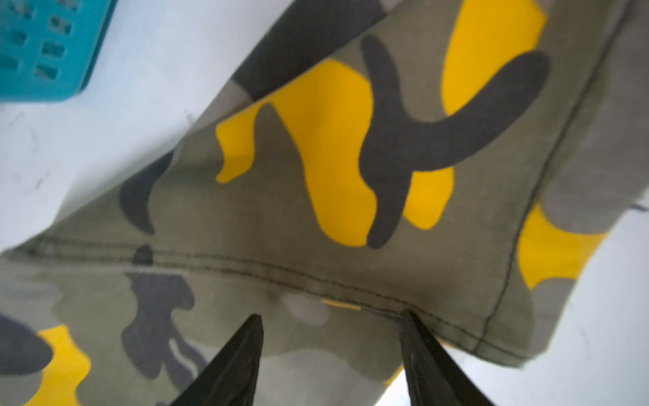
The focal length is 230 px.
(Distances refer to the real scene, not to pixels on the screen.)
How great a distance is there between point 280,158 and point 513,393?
0.134 metres

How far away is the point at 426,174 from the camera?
3.50 inches

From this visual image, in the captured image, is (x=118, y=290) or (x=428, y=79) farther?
(x=118, y=290)

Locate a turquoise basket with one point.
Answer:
(42, 52)

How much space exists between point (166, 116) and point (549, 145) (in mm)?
165

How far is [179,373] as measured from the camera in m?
0.126

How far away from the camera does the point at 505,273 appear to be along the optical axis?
0.086 m

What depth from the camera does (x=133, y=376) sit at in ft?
0.440

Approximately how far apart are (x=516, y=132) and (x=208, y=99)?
131 mm

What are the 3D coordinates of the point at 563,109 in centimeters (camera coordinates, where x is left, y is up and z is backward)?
(-7.8, 2.8, -7.6)

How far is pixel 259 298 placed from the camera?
0.112 meters

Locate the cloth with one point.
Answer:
(281, 217)

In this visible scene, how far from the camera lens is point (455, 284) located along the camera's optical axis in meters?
0.090

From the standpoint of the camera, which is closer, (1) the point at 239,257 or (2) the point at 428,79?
(2) the point at 428,79

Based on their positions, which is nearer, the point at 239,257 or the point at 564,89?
the point at 564,89

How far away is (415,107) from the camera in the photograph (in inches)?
3.37

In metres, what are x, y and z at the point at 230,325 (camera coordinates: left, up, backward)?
(0.051, -0.061, -0.116)

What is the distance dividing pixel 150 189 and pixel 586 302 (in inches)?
7.63

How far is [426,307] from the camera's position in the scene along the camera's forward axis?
9.3 cm
